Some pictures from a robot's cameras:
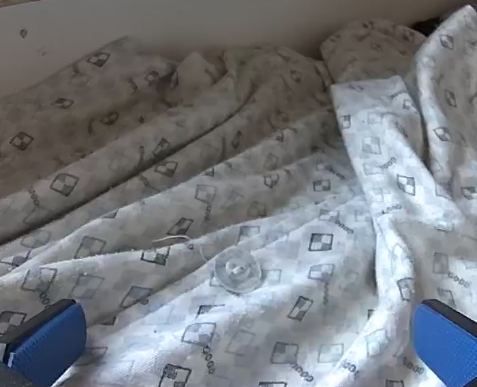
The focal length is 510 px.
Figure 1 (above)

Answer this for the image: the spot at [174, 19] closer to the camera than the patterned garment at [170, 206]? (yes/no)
no
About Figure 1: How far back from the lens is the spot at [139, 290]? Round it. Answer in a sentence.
The camera is 17 cm from the spot at [139, 290].
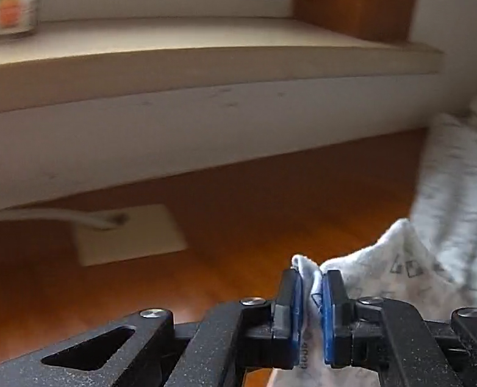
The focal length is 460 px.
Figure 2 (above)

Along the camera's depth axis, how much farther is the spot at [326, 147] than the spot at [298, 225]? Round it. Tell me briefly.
Just about 13 cm.
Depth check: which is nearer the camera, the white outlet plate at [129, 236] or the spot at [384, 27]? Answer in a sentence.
The white outlet plate at [129, 236] is nearer the lens.
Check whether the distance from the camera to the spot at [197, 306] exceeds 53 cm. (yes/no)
no
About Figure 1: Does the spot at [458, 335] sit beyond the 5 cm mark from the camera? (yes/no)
yes
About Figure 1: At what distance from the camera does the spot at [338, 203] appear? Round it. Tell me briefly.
Estimated at 23 cm.
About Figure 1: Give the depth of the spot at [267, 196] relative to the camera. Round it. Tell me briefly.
About 22 cm from the camera.
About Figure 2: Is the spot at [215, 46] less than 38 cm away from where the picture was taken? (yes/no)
yes
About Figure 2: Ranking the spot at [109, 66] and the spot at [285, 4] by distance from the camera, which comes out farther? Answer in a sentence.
The spot at [285, 4] lies farther out.
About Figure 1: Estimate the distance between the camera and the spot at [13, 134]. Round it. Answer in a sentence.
Its depth is about 24 cm.
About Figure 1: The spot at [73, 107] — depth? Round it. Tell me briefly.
Roughly 26 cm.
